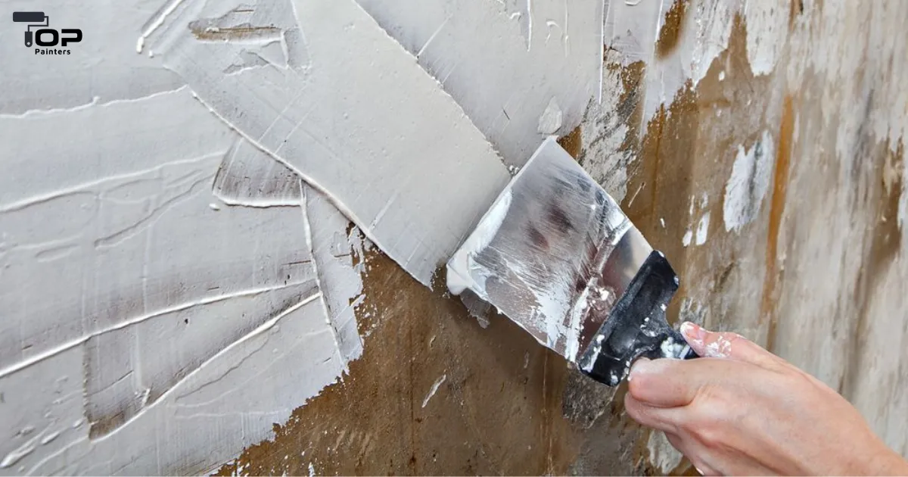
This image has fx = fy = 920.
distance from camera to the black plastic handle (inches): 22.4
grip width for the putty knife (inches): 3.8
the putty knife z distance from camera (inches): 23.0
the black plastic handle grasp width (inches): 3.2
